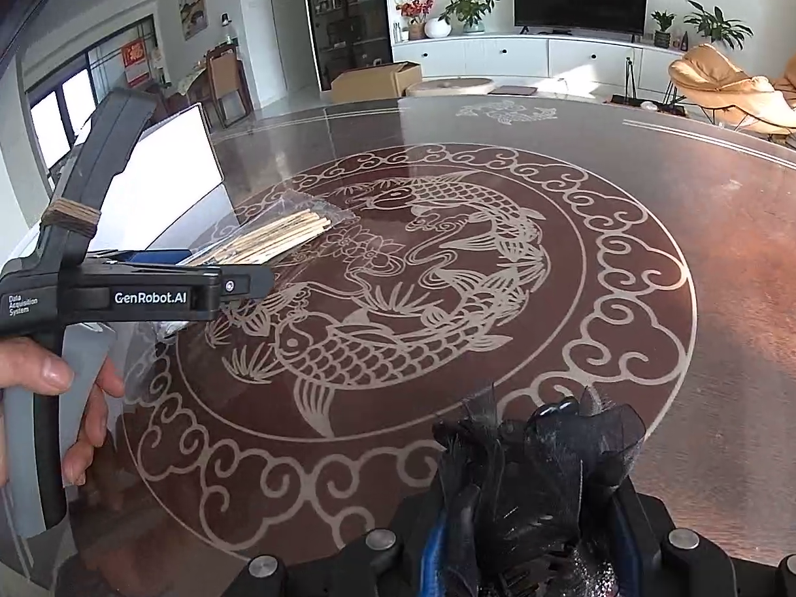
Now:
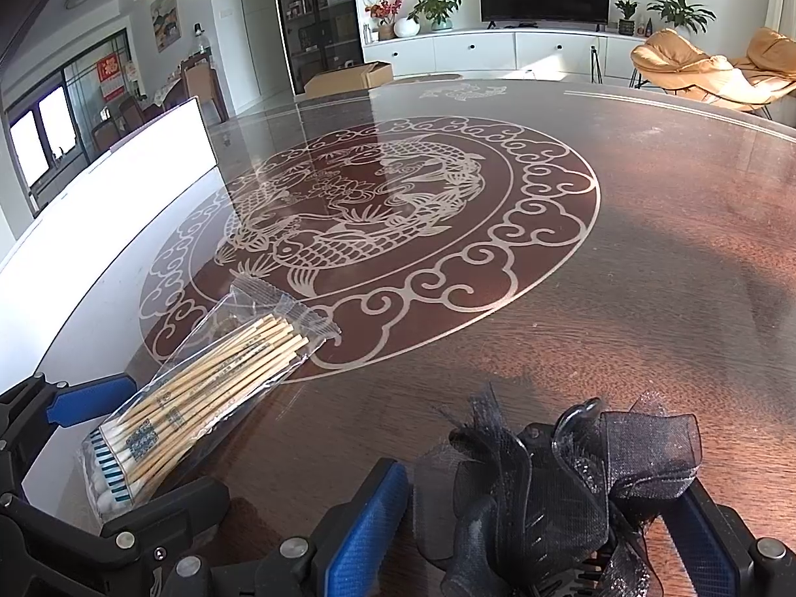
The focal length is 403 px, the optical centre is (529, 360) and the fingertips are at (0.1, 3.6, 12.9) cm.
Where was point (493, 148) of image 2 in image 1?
[553, 202]
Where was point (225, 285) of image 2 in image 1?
[217, 384]
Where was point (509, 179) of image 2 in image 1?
[580, 259]
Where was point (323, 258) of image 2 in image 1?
[339, 369]
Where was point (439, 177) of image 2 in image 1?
[489, 246]
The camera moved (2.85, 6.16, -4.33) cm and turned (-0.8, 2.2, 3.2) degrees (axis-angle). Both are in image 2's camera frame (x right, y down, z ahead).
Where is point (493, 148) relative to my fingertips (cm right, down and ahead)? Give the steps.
Match in image 1: (553, 202)
Lens distortion: too large to triangulate
Depth by eye: about 27.6 cm
Right of the camera: about -2.8 cm
Down from the camera: about -16.2 cm
From the fingertips = (right, down, depth) - fingertips = (-2.8, -16.2, 27.6) - (0.1, 3.6, 12.9) = (-2.9, -19.8, 14.7) cm
Between the fingers? no
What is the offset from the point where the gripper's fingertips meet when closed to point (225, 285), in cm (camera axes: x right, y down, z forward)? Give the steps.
Match in image 1: (217, 384)
Lens distortion: too large to triangulate
Depth by eye: about 18.4 cm
Right of the camera: about -17.9 cm
Down from the camera: about -4.4 cm
From the fingertips = (right, down, depth) - fingertips = (-17.9, -4.4, 18.4) - (0.1, 3.6, 12.9) = (-18.0, -8.0, 5.5) cm
Between the fingers? no
